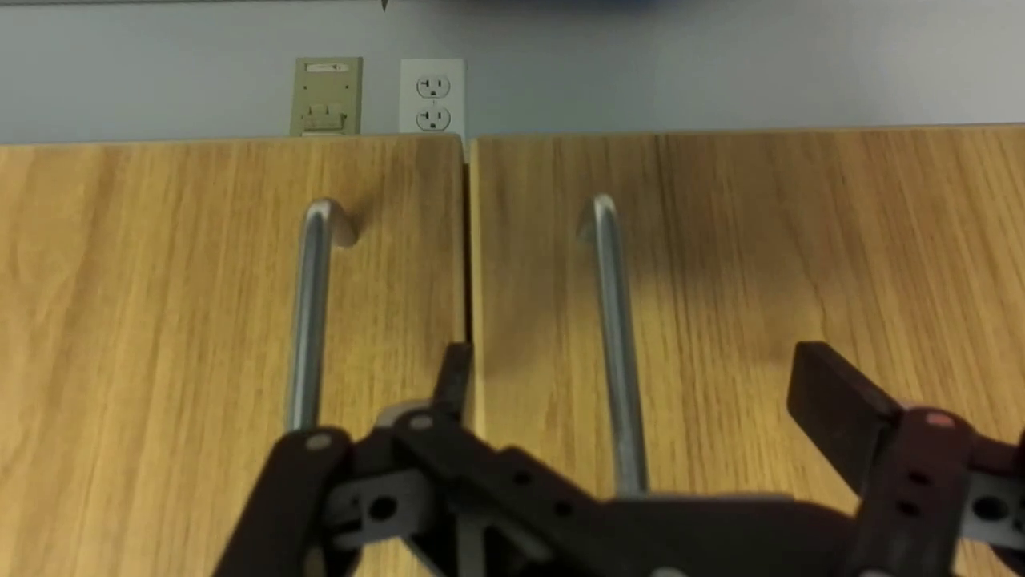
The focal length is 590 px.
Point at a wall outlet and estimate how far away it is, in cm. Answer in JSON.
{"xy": [432, 77], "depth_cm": 62.2}
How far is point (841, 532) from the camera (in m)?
0.083
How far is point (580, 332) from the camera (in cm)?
17.7
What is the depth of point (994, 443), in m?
0.115
